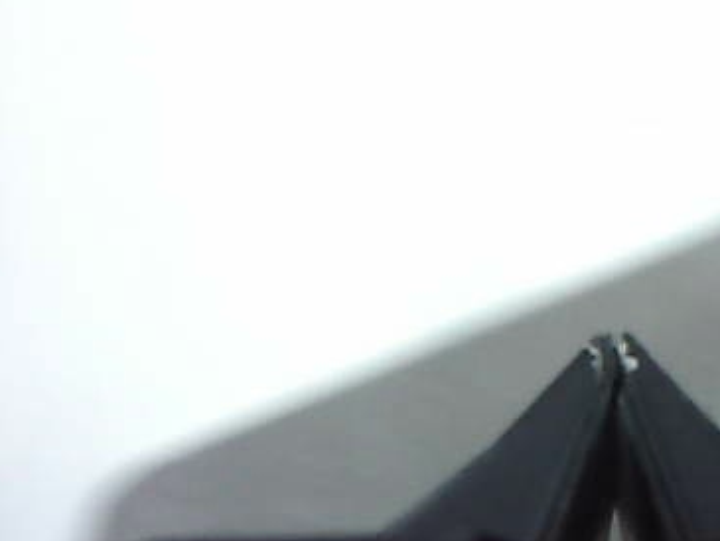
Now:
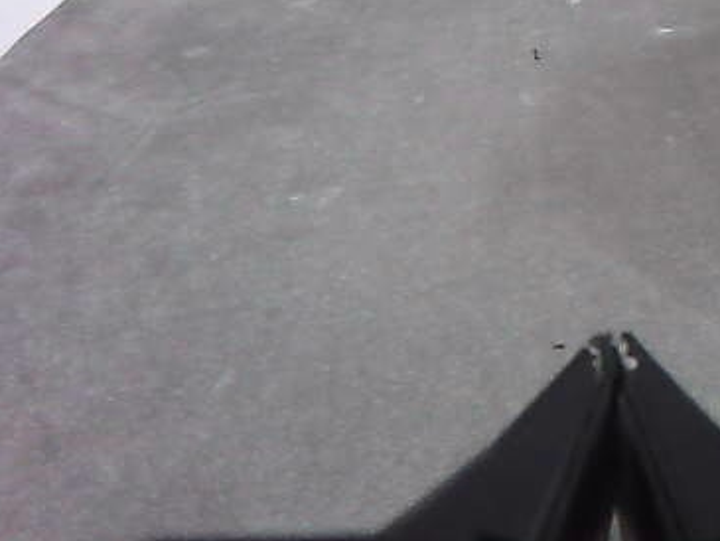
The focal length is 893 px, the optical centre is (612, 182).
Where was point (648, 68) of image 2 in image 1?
hidden
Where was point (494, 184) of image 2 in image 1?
out of view
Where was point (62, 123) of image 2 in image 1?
out of view
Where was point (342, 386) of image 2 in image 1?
out of view
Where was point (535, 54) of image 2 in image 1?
hidden
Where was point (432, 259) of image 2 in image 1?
out of view
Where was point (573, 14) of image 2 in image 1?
hidden
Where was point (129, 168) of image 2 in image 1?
out of view
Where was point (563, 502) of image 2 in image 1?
on the gripper
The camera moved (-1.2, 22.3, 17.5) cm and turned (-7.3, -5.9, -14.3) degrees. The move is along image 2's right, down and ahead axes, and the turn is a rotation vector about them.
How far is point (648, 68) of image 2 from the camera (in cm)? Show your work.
In image 1: hidden, so can't triangulate
Estimated depth ≈ 48.4 cm
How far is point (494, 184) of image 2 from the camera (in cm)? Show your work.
In image 1: out of view, so can't triangulate
Estimated depth ≈ 39.9 cm
